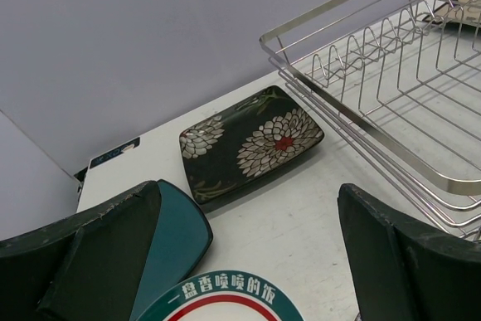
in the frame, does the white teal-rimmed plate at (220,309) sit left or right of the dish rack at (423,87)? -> left
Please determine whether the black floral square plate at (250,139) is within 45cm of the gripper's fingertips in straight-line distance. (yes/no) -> Yes
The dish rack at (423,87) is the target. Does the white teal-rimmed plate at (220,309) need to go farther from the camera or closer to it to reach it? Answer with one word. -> farther
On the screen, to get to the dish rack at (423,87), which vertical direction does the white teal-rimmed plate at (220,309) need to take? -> up
